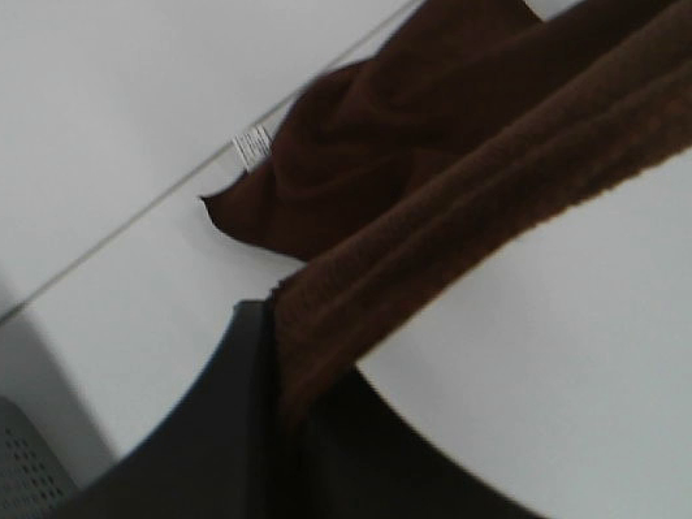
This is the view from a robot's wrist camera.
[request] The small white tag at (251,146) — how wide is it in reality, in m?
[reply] About 0.03 m.
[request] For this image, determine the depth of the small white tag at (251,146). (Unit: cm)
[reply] About 51 cm.
